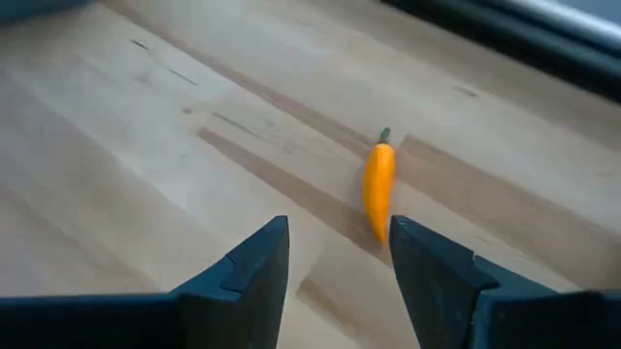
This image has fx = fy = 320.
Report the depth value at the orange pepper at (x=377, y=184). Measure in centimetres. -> ~16.9 cm.
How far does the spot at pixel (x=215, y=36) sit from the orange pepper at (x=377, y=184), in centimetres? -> ~15.8 cm.
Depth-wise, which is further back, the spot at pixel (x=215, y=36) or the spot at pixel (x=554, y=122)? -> The spot at pixel (x=215, y=36).
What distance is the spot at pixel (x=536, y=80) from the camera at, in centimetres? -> ~17.9 cm.
